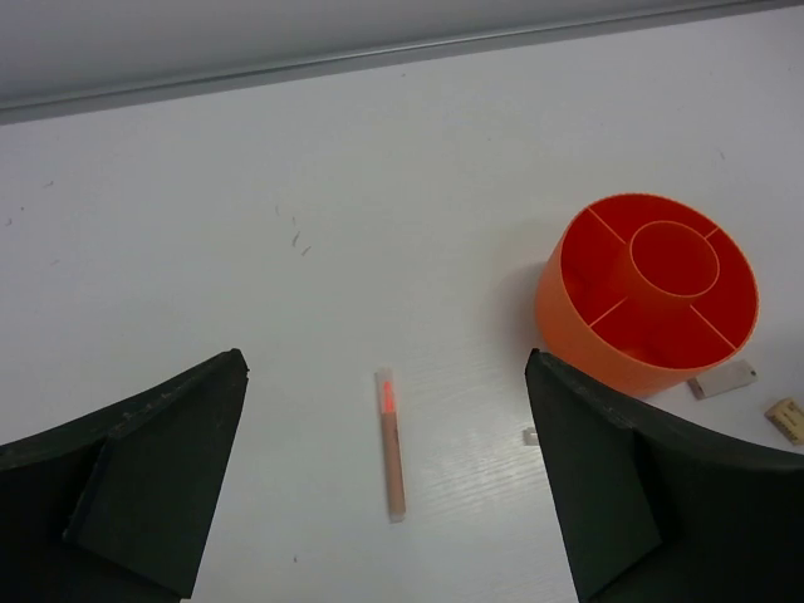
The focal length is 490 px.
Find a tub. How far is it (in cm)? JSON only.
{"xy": [653, 293], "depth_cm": 33.0}
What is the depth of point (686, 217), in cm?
39.1
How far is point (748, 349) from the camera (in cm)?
43.7
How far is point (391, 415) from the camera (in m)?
0.400
